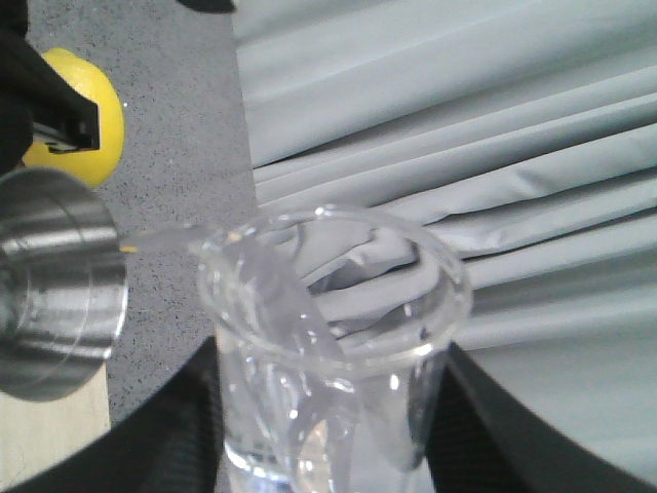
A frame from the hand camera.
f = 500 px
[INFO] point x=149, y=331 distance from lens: 43.0 cm
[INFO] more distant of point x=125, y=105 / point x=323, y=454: point x=125, y=105
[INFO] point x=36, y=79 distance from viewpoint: 15.5 cm
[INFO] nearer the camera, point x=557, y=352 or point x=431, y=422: point x=431, y=422
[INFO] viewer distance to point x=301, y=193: 67.2 cm
